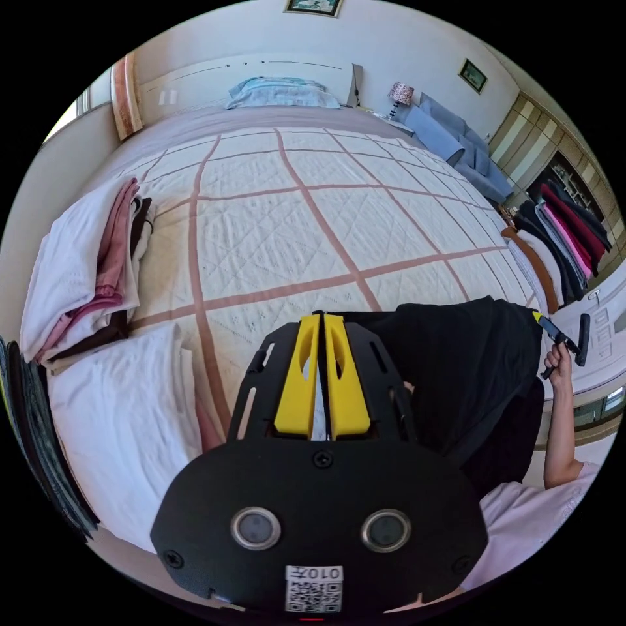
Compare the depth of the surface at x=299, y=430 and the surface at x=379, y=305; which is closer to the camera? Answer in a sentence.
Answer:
Weighing the surface at x=299, y=430 against the surface at x=379, y=305 for camera distance, the nearer is the surface at x=299, y=430.
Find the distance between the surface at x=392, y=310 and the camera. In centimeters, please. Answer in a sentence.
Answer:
The distance between the lens and the surface at x=392, y=310 is 21.2 cm.
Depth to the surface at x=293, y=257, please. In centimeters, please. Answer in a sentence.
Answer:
The surface at x=293, y=257 is at a depth of 21.5 cm.
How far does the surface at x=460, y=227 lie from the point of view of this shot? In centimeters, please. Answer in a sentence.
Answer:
The depth of the surface at x=460, y=227 is 34.2 cm.
